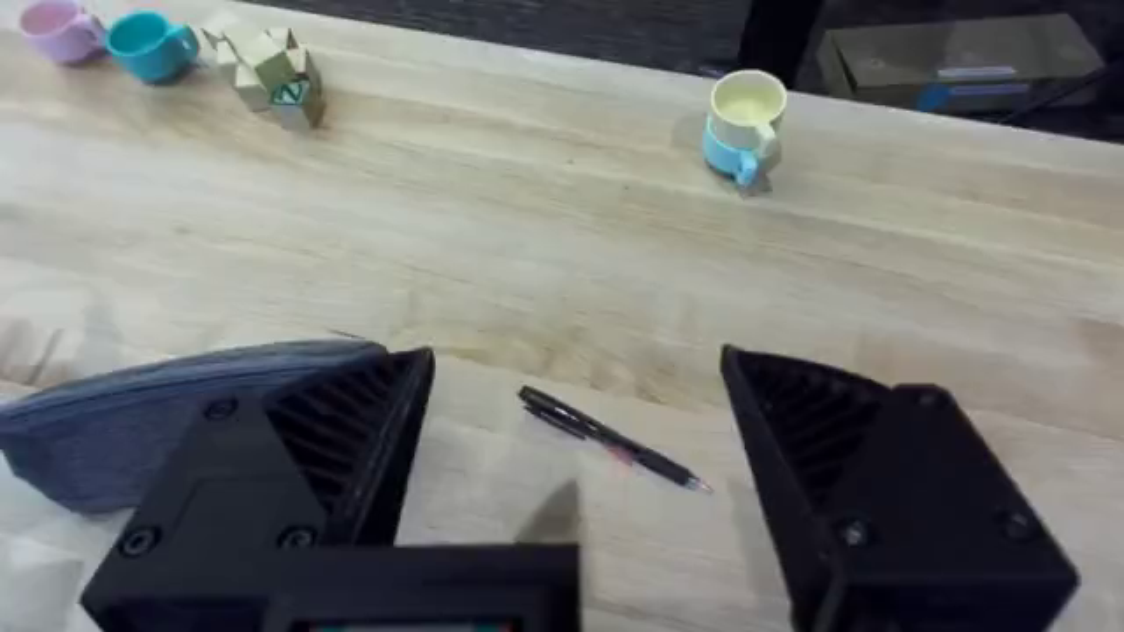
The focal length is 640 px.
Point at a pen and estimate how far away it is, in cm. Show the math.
Pixel: (613, 441)
Opposite edges: (519, 393), (702, 491)
Span in pixels = sqrt((702 - 519)^2 + (491 - 393)^2) = 208 px
Real span ≈ 13.8 cm
Distance = focal length * real span / span in pixels = 640 * 13.8 / 208 = 42.5 cm
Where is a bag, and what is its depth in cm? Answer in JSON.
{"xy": [160, 413], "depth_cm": 37.1}
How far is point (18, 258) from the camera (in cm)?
50.9
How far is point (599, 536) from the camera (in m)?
0.412
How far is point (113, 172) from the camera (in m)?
0.547
